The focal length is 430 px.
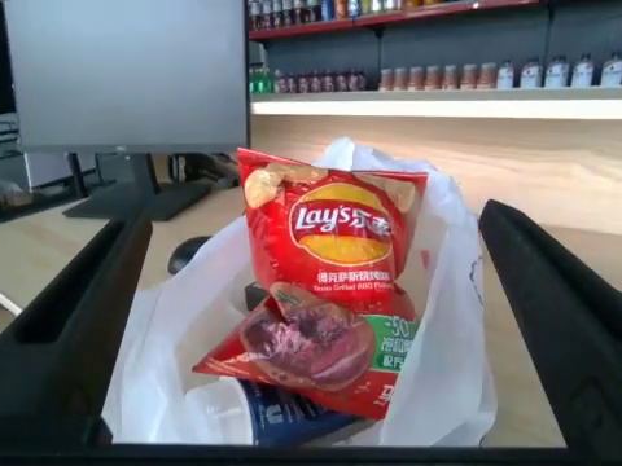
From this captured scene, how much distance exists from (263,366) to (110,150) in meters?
0.628

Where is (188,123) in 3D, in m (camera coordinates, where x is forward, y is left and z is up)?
(0.669, 0.197, 0.175)

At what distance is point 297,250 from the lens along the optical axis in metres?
0.269

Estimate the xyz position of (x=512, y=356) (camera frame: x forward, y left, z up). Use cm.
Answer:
(33.5, -15.5, -9.6)

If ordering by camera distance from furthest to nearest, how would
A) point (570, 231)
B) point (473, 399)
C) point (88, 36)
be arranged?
point (88, 36)
point (570, 231)
point (473, 399)

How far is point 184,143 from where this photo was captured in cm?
67.8

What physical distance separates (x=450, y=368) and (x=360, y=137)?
19.32 inches

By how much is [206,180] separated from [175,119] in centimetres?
19.2

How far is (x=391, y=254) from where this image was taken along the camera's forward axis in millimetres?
274

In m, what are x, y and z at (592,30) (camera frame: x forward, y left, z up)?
(1.591, -1.024, 0.740)

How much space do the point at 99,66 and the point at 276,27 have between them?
145.4cm

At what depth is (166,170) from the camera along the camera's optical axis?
851 mm

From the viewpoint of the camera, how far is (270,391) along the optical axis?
10.08 inches

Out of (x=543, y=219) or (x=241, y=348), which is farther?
(x=543, y=219)

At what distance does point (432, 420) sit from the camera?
20.4 cm

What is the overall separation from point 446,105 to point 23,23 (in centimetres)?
75.6

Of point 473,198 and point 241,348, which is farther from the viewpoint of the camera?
point 473,198

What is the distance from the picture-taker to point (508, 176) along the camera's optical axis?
566mm

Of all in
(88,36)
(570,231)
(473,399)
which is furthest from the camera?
(88,36)

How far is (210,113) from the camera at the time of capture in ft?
2.142

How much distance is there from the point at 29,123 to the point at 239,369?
80.0 centimetres

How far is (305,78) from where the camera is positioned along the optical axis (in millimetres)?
1985

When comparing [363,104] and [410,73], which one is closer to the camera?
[363,104]
